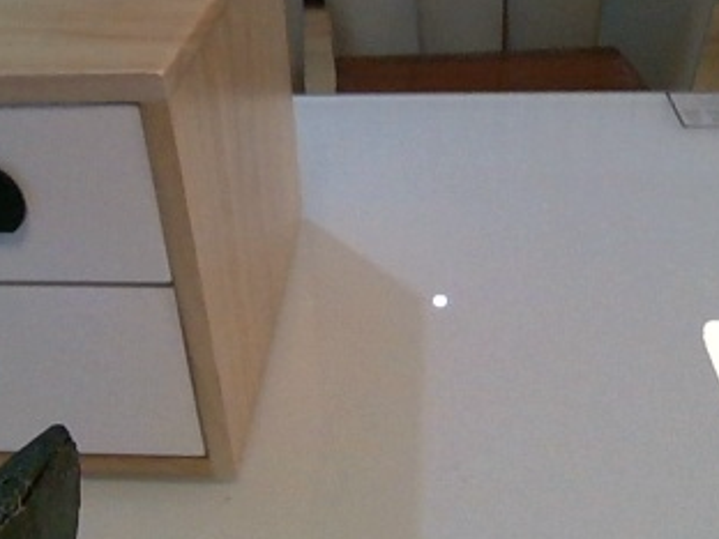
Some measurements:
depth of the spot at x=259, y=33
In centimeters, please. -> Looks like 50.1 centimeters.
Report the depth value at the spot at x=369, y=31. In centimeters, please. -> Approximately 116.2 centimeters.
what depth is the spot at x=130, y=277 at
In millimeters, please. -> About 380 millimeters from the camera.
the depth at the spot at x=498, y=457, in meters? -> Close to 0.475 meters.
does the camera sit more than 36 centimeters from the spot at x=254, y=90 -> Yep
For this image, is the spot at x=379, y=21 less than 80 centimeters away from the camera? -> Nope
